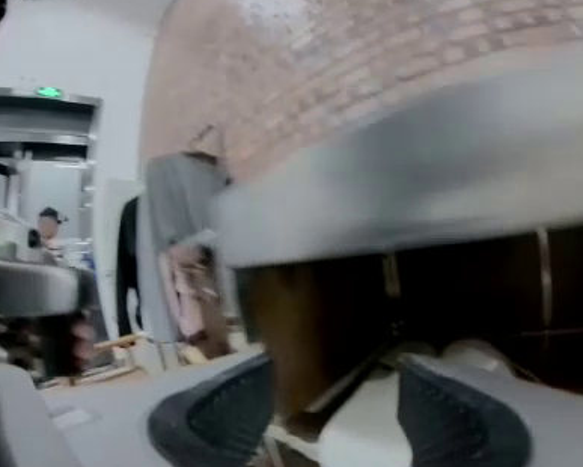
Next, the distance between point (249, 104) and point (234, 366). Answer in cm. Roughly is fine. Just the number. 116
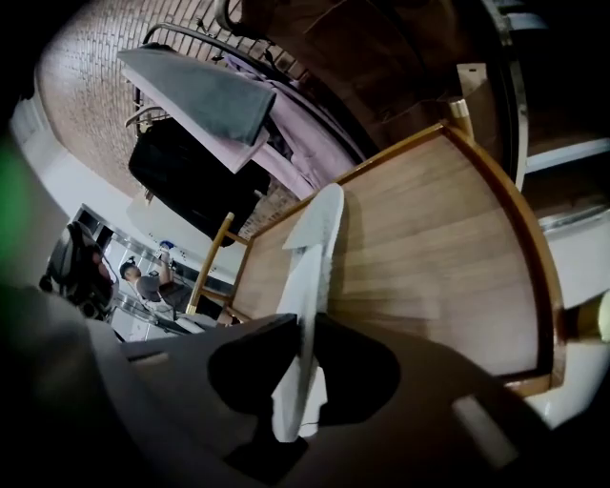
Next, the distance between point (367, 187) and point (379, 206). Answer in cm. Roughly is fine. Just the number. 4
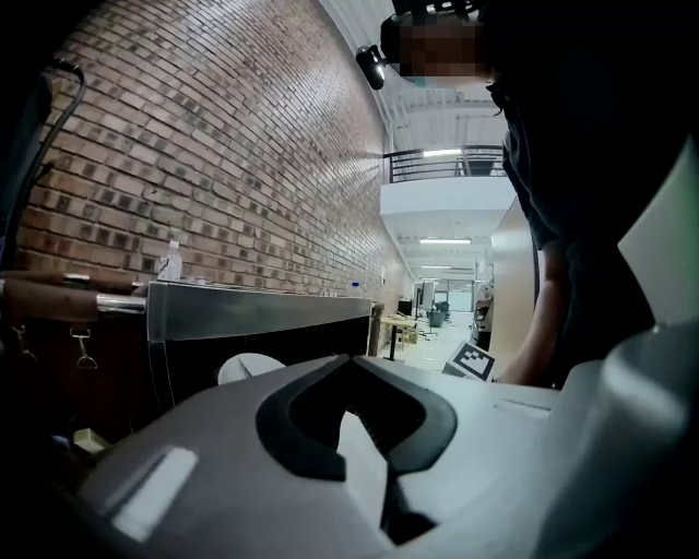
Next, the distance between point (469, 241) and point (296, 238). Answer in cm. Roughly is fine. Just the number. 391
